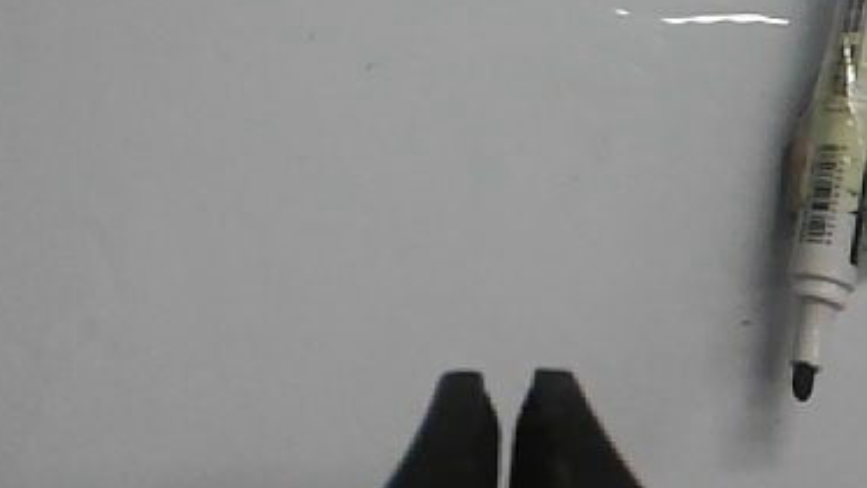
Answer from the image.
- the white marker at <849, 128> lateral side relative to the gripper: Right
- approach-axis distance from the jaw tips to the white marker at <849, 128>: 15 cm
